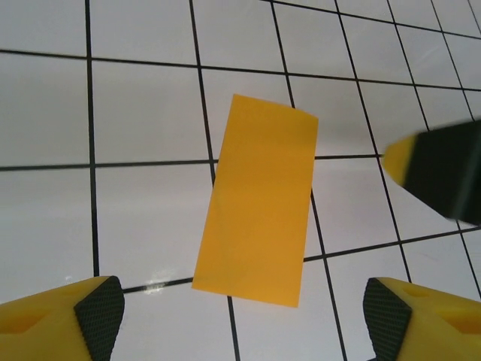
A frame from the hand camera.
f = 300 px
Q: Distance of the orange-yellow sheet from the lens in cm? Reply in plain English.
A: From the lens, the orange-yellow sheet is about 26.3 centimeters away.
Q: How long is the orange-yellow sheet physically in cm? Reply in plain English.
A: Measured along its longest side, the orange-yellow sheet is about 19.4 centimeters.
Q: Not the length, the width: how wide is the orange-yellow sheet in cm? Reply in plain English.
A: From the image, the width of the orange-yellow sheet is estimated at 9.7 centimeters.
